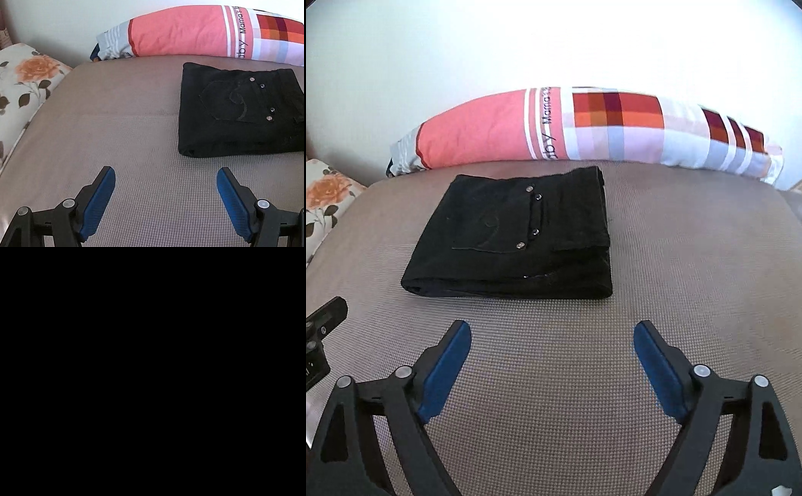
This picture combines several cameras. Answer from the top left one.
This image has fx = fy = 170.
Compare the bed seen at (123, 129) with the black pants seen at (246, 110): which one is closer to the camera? The black pants
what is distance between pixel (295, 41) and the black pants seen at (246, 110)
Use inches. 12.6 in
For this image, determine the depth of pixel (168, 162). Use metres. 0.258 m
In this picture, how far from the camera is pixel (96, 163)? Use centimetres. 28.1 cm
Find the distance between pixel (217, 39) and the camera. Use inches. 15.9 in
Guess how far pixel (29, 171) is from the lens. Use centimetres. 29.2 cm
